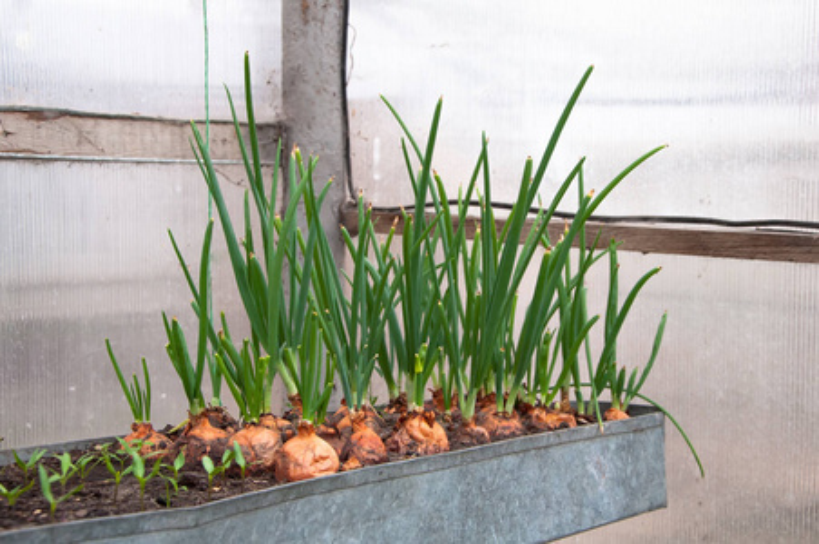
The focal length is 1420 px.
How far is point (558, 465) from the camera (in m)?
1.291
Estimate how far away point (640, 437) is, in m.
1.373
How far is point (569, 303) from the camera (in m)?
1.466
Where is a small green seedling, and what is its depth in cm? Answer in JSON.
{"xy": [140, 466], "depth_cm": 106.8}
